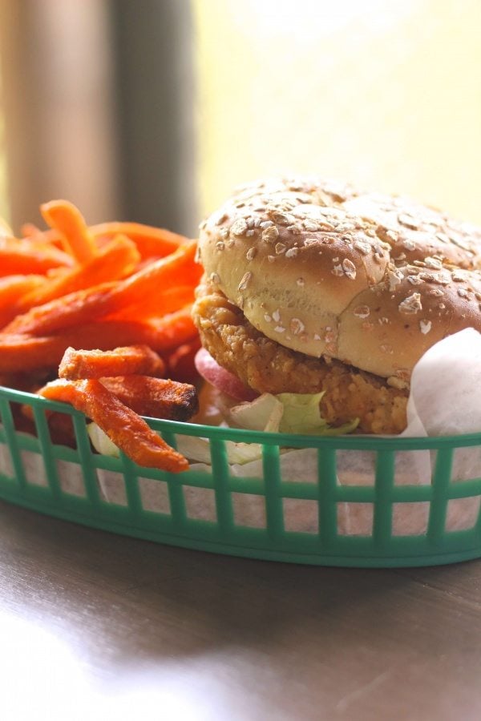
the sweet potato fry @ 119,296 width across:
14 millimetres
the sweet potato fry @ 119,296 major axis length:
85 millimetres
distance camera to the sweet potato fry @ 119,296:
514 millimetres
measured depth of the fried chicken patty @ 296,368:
452 millimetres
